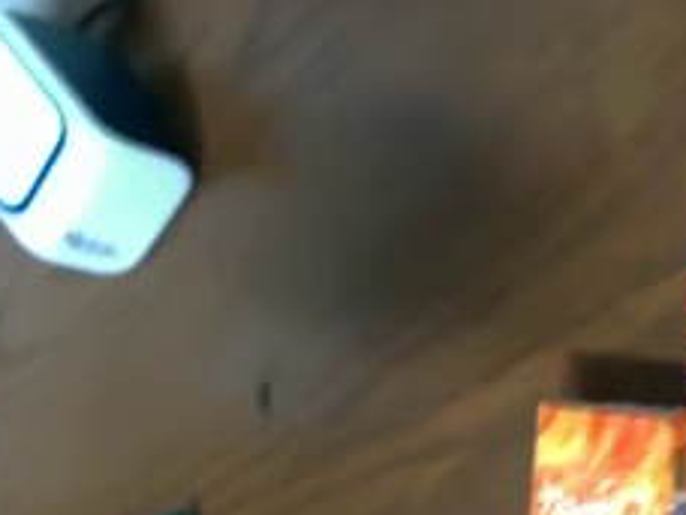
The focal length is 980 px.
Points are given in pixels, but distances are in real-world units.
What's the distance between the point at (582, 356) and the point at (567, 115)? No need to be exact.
Around 9 centimeters.
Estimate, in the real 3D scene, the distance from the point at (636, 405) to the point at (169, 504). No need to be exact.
29 centimeters
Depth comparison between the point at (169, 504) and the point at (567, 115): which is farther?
The point at (169, 504), it's more distant.
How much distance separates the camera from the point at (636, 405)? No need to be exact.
Close to 33 centimeters.
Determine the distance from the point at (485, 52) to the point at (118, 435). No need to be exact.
It's about 32 centimeters.
